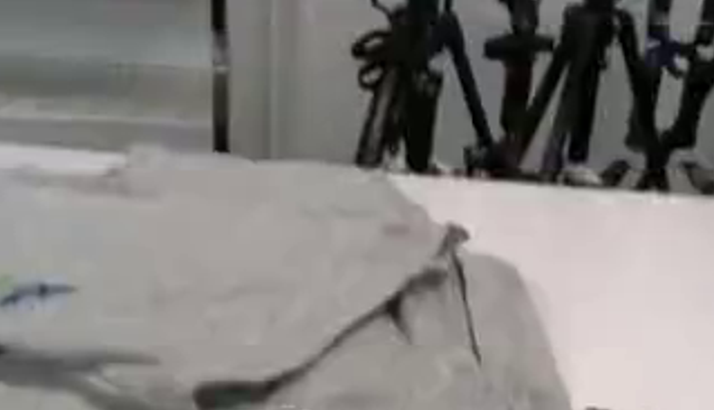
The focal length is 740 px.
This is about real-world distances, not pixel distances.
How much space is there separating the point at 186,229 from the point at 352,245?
9.5cm

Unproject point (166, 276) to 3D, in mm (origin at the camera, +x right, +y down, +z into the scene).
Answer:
(-89, 35, 362)

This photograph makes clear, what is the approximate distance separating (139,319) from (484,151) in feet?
2.726

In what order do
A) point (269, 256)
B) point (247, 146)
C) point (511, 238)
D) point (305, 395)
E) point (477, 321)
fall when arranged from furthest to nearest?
1. point (247, 146)
2. point (511, 238)
3. point (269, 256)
4. point (477, 321)
5. point (305, 395)

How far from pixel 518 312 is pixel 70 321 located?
0.187 m

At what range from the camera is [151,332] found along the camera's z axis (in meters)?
0.298

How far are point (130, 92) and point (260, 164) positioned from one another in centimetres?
64.7

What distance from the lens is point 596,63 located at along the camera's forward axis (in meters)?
1.104

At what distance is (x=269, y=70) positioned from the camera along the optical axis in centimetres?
139.3

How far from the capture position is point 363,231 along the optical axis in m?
0.426

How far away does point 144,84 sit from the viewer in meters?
1.193

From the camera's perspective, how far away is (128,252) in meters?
0.394

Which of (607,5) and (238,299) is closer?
(238,299)

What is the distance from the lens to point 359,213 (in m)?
0.459

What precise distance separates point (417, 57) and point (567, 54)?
0.903 feet

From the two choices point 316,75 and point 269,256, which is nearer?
point 269,256

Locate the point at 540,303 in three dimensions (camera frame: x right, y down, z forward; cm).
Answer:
(9.1, 4.9, 35.9)

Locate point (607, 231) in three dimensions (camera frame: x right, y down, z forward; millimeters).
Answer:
(163, 17, 468)

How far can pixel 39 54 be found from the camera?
1317mm

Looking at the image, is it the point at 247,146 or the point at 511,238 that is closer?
the point at 511,238

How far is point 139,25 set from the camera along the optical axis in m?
1.300

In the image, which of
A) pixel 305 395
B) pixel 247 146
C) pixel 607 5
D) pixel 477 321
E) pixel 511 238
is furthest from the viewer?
pixel 247 146
